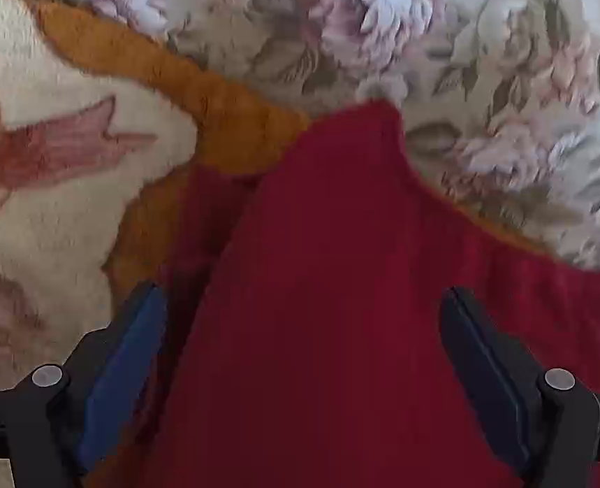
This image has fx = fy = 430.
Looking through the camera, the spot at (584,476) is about 52mm away.
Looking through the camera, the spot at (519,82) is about 242mm away.
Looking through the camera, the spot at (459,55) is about 231mm away.
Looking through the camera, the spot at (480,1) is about 208mm away.
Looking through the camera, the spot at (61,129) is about 186mm away.
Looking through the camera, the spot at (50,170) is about 176mm away.
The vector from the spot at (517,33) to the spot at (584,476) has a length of 254mm.
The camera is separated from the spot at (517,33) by 220mm.
